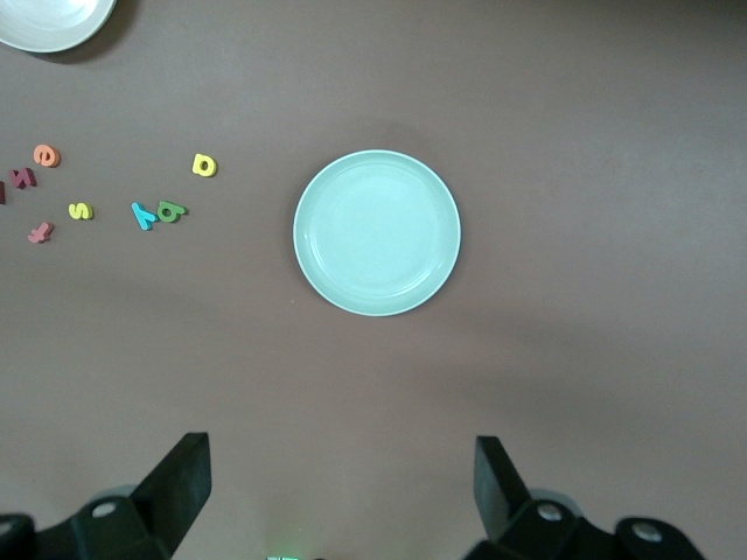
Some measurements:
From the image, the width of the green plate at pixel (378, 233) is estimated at 7.9 in.
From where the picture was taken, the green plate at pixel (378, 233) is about 21.9 in away.
